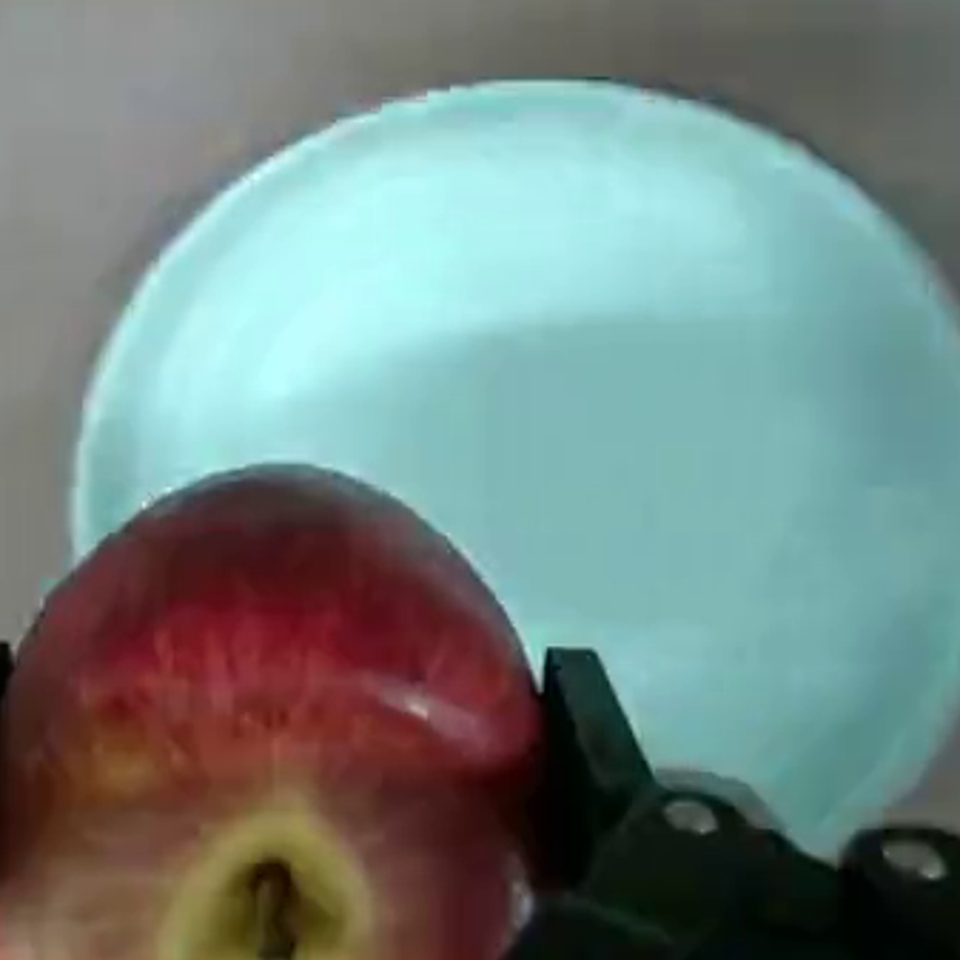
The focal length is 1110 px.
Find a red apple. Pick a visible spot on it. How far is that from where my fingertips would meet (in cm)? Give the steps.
Where the fingertips would meet: pixel (282, 679), depth ≈ 15.6 cm
Red apple: pixel (266, 747), depth ≈ 11.4 cm
Forward = object depth - fingertip depth = 11.4 - 15.6 = -4.2 cm
Right of the fingertips ≈ 0.1 cm
Down from the fingertips ≈ -0.6 cm
Straight-line distance = √(forward² + right² + down²) = √((-4.2)² + 0.1² + (-0.6)²) = 4.2 cm
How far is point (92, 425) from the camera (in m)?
0.246
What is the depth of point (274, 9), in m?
0.245
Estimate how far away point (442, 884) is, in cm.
11.7
